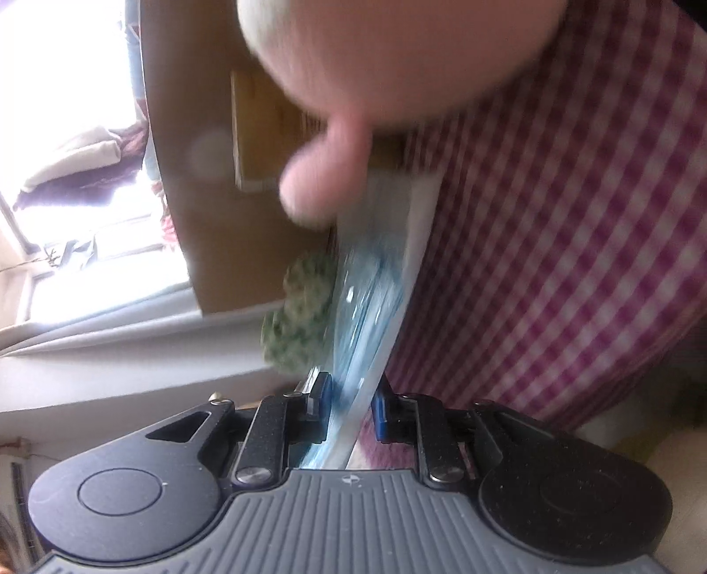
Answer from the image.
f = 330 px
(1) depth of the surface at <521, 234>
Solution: It's 89 millimeters away.
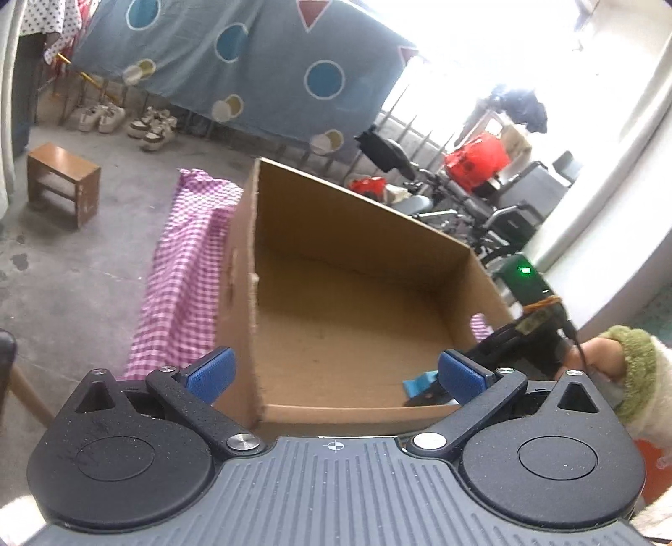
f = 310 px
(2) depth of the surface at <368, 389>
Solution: It's 324 millimeters away.
